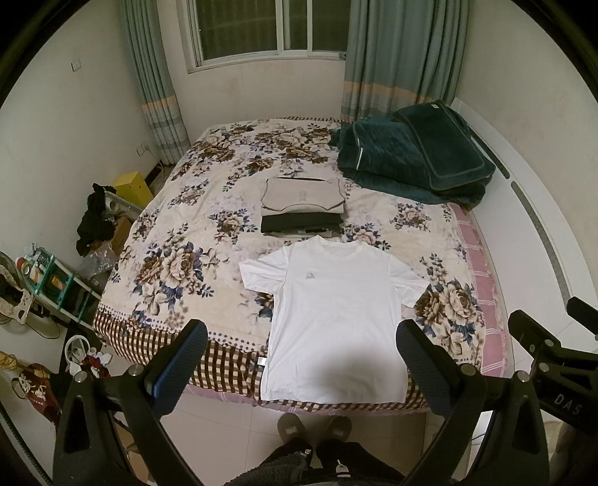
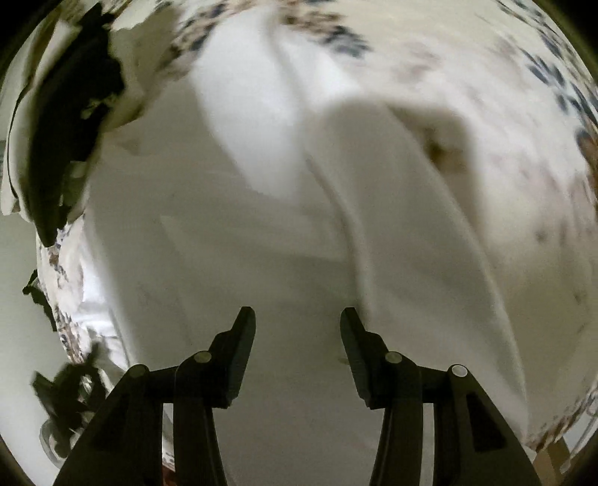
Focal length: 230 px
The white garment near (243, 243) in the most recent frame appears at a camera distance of thirteen centimetres.
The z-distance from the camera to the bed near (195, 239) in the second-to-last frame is ninety-two centimetres.
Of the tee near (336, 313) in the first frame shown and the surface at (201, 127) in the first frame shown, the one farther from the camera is the surface at (201, 127) in the first frame shown.
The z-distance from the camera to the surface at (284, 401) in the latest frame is twelve centimetres.
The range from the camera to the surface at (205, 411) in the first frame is ninety-five centimetres.
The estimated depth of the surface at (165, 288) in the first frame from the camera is seventy-nine centimetres.
